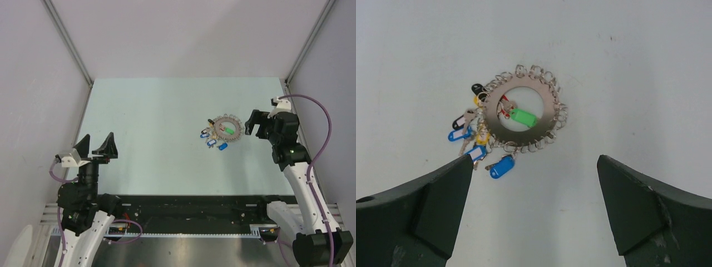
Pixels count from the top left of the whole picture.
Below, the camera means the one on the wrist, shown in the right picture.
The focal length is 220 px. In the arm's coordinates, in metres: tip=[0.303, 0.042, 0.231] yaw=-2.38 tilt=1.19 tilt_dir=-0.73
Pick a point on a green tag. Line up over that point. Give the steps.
Green tag: pixel (523, 117)
Spot straight below the gripper: (563, 182)
Gap right in the picture ≈ -0.063 m
Gap up in the picture ≈ 0.112 m
Picture right, in the arm's axes = (cos(yaw), sin(yaw)) = (cos(-2.38), sin(-2.38)) = (-0.724, -0.690)
Picture up, in the arm's axes = (-sin(yaw), cos(yaw)) = (0.690, -0.724)
Move = gap right × picture right + gap up × picture up = -0.063 × (-0.724, -0.690) + 0.112 × (0.690, -0.724) = (0.123, -0.038) m
Goal = tip + move = (0.303, 0.042) + (0.123, -0.038) = (0.426, 0.004) m
Distance to move = √(0.123² + (-0.038)²) = 0.129 m
Already lined up (within 0.02 m)? 0.129 ≥ 0.02, so no
